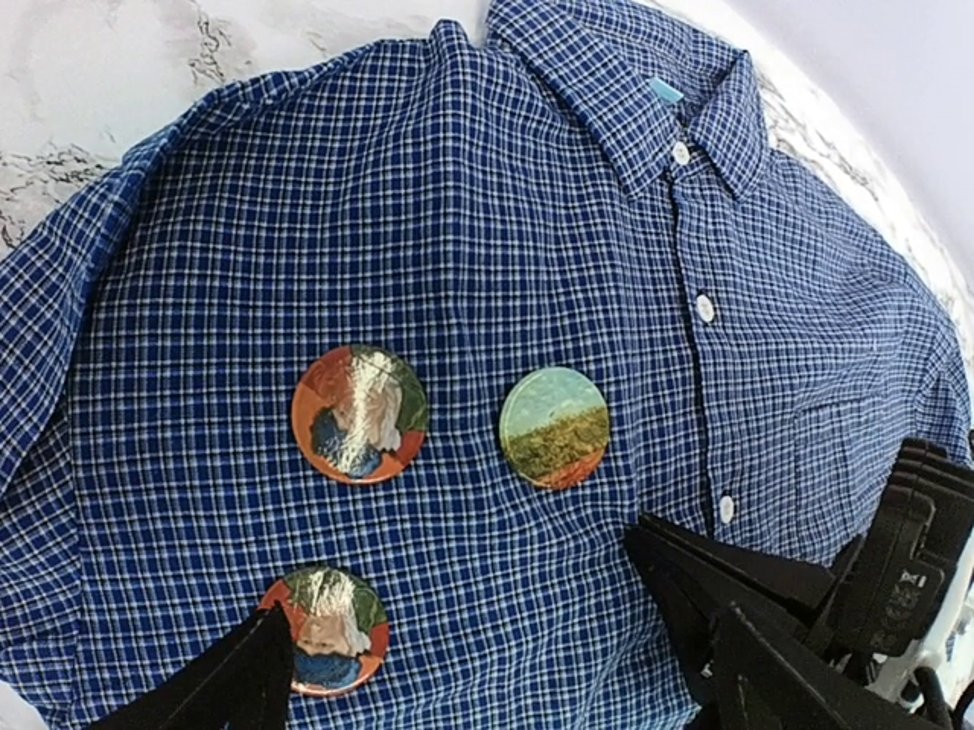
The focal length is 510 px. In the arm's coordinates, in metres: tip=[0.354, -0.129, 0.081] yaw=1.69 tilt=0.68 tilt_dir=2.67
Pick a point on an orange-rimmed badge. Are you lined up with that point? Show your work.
Orange-rimmed badge: pixel (359, 411)
Where the gripper would land if lowered vertically: (409, 562)
Error right in the image ~ -0.016 m
Error up in the image ~ 0.050 m
Image right, in the arm's axes = (cos(yaw), sin(yaw)) = (cos(1.69), sin(1.69)) = (-0.119, 0.993)
Image up, in the arm's axes = (-sin(yaw), cos(yaw)) = (-0.993, -0.119)
Move = error right * image right + error up * image up = -0.016 * (-0.119, 0.993) + 0.050 * (-0.993, -0.119) = (-0.048, -0.022) m
New position = tip + move = (0.354, -0.129) + (-0.048, -0.022) = (0.306, -0.151) m
Length of the move = sqrt((-0.048)**2 + (-0.022)**2) = 0.053 m
Lined up (within 0.02 m)? 0.053 >= 0.02, so no
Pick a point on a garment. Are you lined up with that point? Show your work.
Garment: pixel (484, 213)
Where the gripper would land if lowered vertically: (409, 562)
Error right in the image ~ 0.027 m
Error up in the image ~ 0.123 m
Image right, in the arm's axes = (cos(yaw), sin(yaw)) = (cos(1.69), sin(1.69)) = (-0.119, 0.993)
Image up, in the arm's axes = (-sin(yaw), cos(yaw)) = (-0.993, -0.119)
Move = error right * image right + error up * image up = 0.027 * (-0.119, 0.993) + 0.123 * (-0.993, -0.119) = (-0.125, 0.012) m
New position = tip + move = (0.354, -0.129) + (-0.125, 0.012) = (0.229, -0.117) m
Length of the move = sqrt((-0.125)**2 + 0.012**2) = 0.126 m
Lined up (within 0.02 m)? 0.126 >= 0.02, so no
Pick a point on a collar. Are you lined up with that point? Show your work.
Collar: pixel (597, 52)
Where the gripper would land if lowered vertically: (409, 562)
Error right in the image ~ 0.078 m
Error up in the image ~ 0.212 m
Image right, in the arm's axes = (cos(yaw), sin(yaw)) = (cos(1.69), sin(1.69)) = (-0.119, 0.993)
Image up, in the arm's axes = (-sin(yaw), cos(yaw)) = (-0.993, -0.119)
Move = error right * image right + error up * image up = 0.078 * (-0.119, 0.993) + 0.212 * (-0.993, -0.119) = (-0.220, 0.052) m
New position = tip + move = (0.354, -0.129) + (-0.220, 0.052) = (0.134, -0.077) m
Length of the move = sqrt((-0.220)**2 + 0.052**2) = 0.226 m
Lined up (within 0.02 m)? 0.226 >= 0.02, so no
